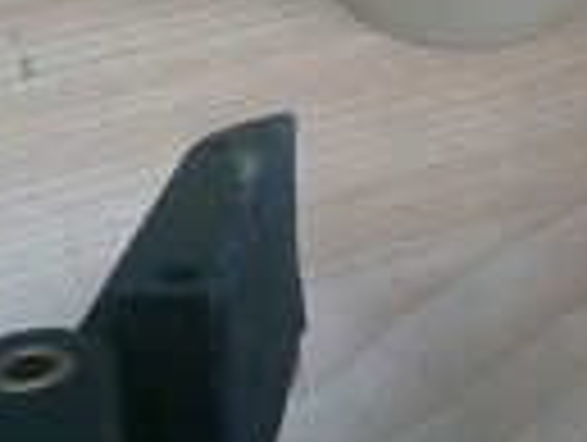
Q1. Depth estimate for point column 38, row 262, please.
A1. Somewhere near 0.151m.

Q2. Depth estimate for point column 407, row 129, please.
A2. Somewhere near 0.158m.

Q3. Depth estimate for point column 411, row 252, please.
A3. Somewhere near 0.147m.

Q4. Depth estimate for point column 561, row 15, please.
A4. Somewhere near 0.163m.

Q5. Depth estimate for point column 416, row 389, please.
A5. Somewhere near 0.136m.

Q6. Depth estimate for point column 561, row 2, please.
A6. Somewhere near 0.159m.

